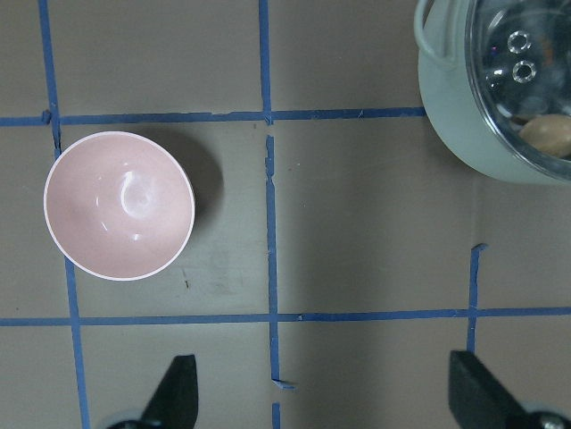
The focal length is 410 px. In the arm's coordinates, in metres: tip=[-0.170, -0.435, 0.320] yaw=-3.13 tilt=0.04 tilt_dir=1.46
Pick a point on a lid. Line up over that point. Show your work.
Lid: pixel (518, 39)
Going straight down, the gripper lands at: (300, 224)
Error right in the picture ~ 0.215 m
Error up in the picture ~ 0.193 m
Picture right, in the arm's axes = (cos(yaw), sin(yaw)) = (cos(-3.13), sin(-3.13)) = (-1.000, -0.012)
Picture up, in the arm's axes = (-sin(yaw), cos(yaw)) = (0.012, -1.000)
Move = error right * picture right + error up * picture up = 0.215 * (-1.000, -0.012) + 0.193 * (0.012, -1.000) = (-0.213, -0.196) m
New position = tip + move = (-0.170, -0.435) + (-0.213, -0.196) = (-0.383, -0.631) m
Length of the move = sqrt((-0.213)**2 + (-0.196)**2) = 0.289 m
Lined up already (within 0.02 m)? 0.289 >= 0.02, so no
